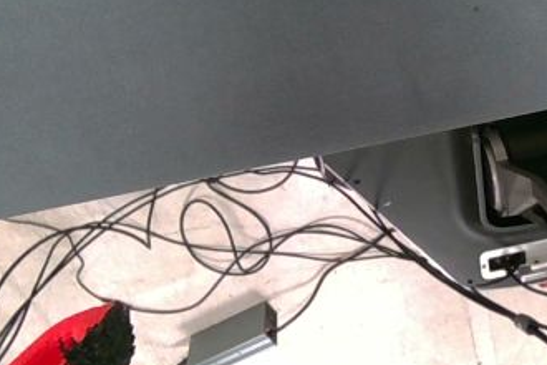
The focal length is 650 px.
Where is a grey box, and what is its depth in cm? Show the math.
Location: (241, 335)
Opposite edges: (187, 360), (276, 319)
Apparent size = √((276 - 187)² + (360 - 319)²) = 98 px
Physical size ≈ 22.7 cm
Distance from the camera = focal length · physical size / apparent size = 650 · 22.7 / 98 = 150.6 cm
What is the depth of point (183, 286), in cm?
140.5
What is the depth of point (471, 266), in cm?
101.2
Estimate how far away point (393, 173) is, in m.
0.91
